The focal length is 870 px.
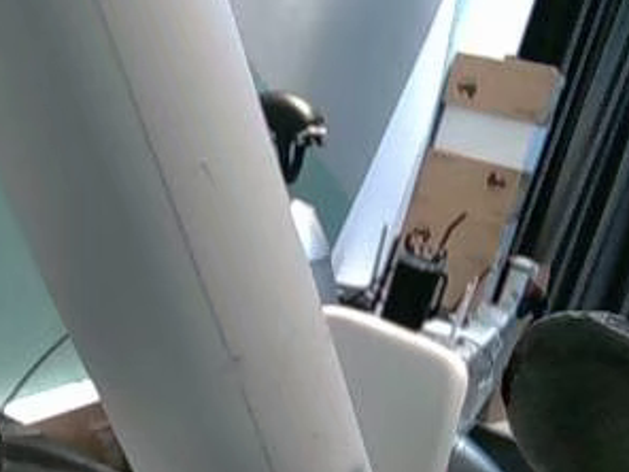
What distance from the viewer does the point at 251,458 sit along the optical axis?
8.8 cm

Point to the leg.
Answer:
(177, 273)

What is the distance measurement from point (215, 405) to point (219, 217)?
1.9cm

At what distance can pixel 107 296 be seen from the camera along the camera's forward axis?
0.080 meters

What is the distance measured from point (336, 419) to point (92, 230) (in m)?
0.036

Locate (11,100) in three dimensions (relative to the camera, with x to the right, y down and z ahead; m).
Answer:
(-0.026, -0.012, 0.072)

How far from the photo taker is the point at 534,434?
107 mm

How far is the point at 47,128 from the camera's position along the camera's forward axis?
7.3 cm

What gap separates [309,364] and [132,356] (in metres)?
0.019

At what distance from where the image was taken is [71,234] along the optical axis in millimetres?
78

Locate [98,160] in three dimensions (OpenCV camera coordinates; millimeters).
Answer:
(-19, -7, 74)

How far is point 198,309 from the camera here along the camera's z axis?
3.21 inches

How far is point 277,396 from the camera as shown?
0.088m

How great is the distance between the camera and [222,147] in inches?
3.17
